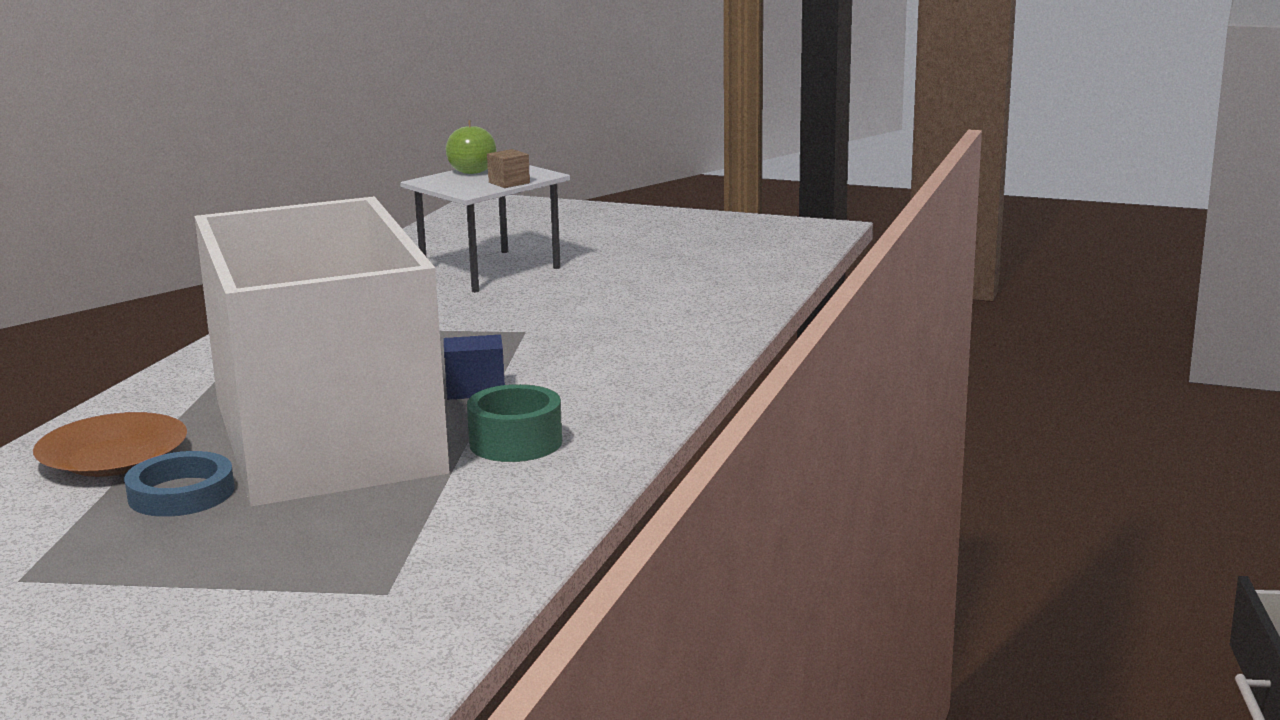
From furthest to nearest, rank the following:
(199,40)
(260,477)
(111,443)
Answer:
1. (199,40)
2. (111,443)
3. (260,477)

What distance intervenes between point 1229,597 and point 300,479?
213.1cm

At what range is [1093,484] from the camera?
3552mm

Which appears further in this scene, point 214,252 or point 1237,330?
point 1237,330

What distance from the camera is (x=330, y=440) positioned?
1.56m

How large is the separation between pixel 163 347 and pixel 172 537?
3.18 meters

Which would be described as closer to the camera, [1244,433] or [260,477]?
[260,477]

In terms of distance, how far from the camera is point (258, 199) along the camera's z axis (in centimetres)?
514.0

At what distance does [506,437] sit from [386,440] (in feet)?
0.41

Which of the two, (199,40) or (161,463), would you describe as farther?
(199,40)

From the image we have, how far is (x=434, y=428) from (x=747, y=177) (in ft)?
8.45

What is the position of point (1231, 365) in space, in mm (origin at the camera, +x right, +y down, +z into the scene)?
(1516, 14, 4059)

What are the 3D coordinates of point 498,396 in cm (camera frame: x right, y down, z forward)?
(-15.3, 3.9, 170.7)

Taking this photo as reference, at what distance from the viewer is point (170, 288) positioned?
197.98 inches

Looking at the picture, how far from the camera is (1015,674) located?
282.2 centimetres

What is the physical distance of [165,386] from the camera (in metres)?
1.87

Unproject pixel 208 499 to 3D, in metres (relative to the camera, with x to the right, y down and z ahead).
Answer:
(-0.423, 0.137, 1.550)

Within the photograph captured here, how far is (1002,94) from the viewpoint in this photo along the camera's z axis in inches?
178.80

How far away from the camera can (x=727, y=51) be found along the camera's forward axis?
156.51 inches

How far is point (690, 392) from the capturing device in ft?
5.96

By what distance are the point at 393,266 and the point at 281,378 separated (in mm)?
220

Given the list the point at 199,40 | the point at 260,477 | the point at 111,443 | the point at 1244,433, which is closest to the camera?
the point at 260,477

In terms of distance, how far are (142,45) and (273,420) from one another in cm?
357.1
